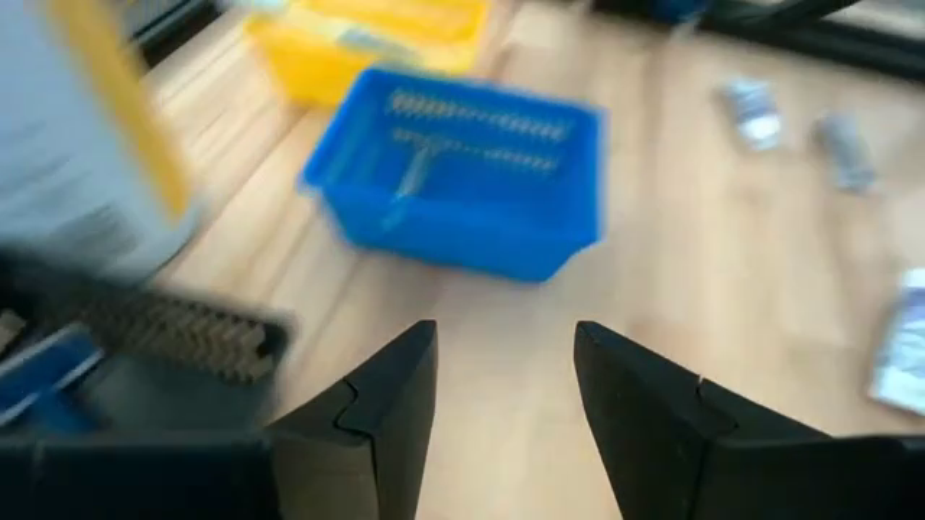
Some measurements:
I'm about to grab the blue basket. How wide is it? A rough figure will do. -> about 6 inches
